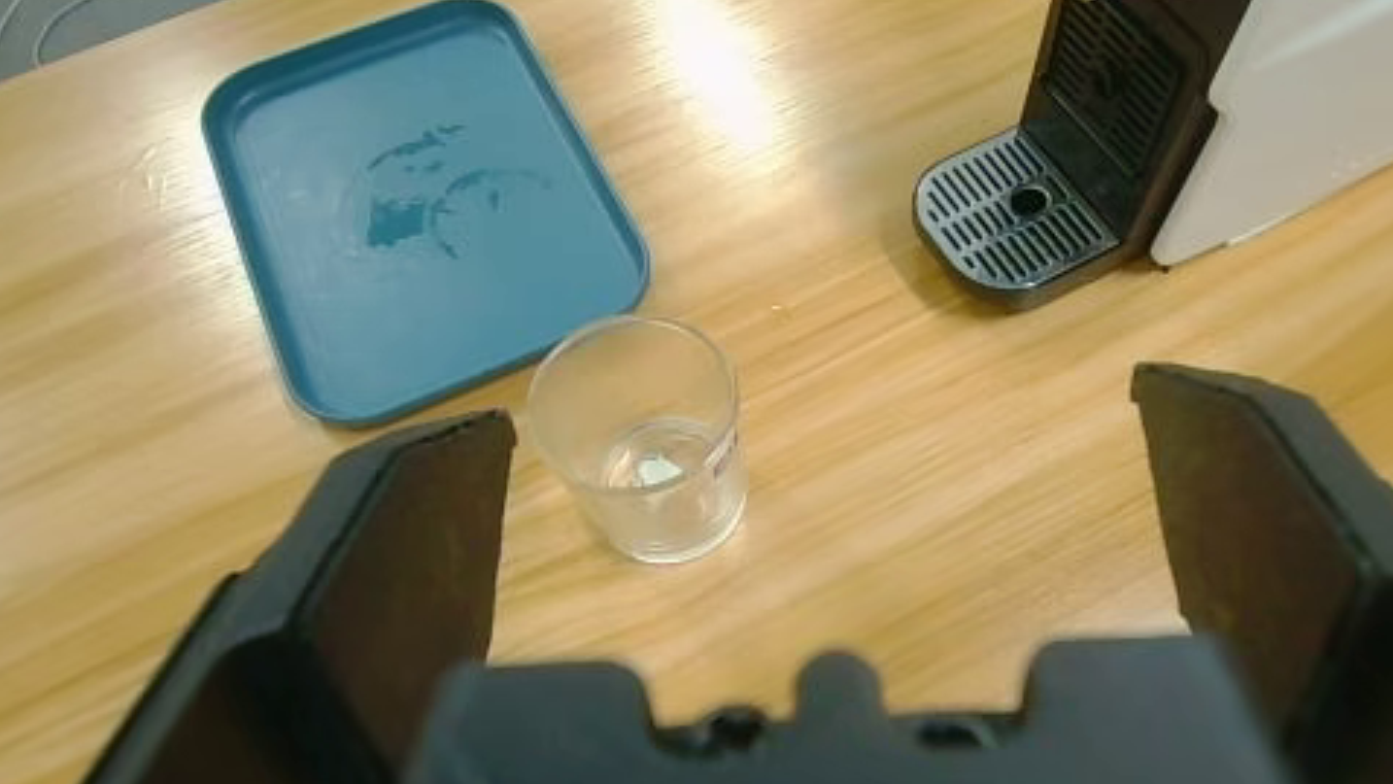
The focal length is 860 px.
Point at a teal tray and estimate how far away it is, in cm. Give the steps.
Location: (415, 199)
Edge pixels: (248, 274), (582, 135)
Size in the image = sqrt((582 - 248)^2 + (274 - 135)^2) = 362 px
Real size: about 17.4 cm
Distance = focal length * real size / size in the image = 860 * 17.4 / 362 = 41.3 cm
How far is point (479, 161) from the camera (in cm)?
44.5
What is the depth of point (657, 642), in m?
0.348
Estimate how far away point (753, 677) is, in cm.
34.2
